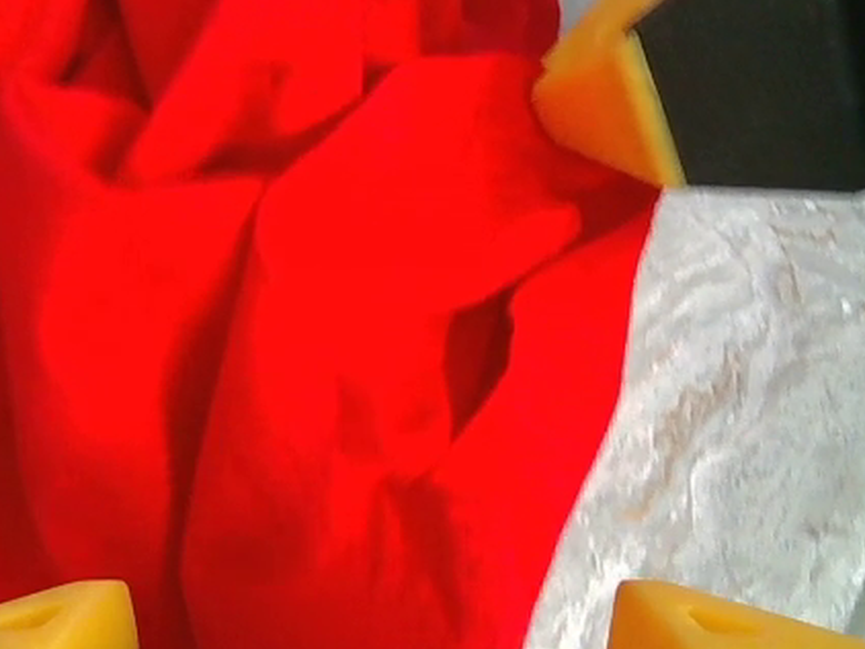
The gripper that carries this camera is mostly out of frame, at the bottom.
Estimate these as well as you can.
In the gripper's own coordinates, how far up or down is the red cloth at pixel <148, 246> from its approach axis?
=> Shift 1.3 inches up.
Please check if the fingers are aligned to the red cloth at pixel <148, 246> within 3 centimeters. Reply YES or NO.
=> NO.
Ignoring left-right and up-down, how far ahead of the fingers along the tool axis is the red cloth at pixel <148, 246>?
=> Looks like 1.5 inches.
